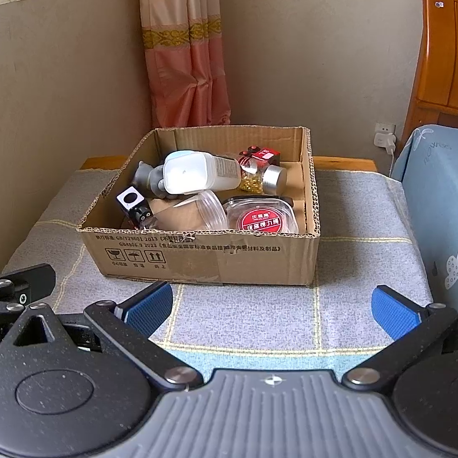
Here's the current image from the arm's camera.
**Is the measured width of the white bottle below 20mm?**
No

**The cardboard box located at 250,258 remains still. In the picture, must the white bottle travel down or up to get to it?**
Down

